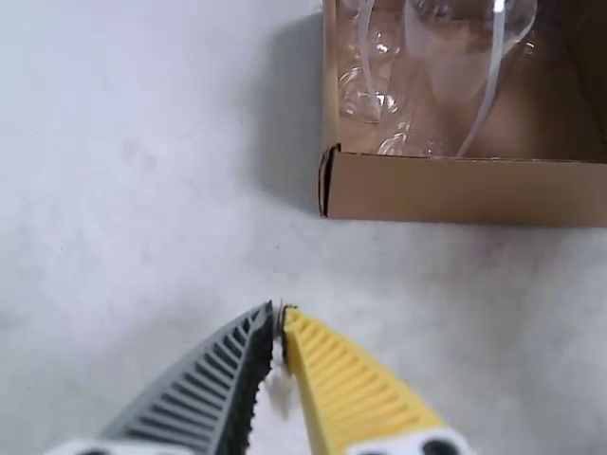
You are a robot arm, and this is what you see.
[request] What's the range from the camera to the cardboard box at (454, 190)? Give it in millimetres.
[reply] About 179 millimetres
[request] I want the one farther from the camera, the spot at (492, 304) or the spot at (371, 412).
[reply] The spot at (492, 304)
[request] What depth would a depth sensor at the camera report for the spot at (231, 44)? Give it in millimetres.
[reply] About 251 millimetres
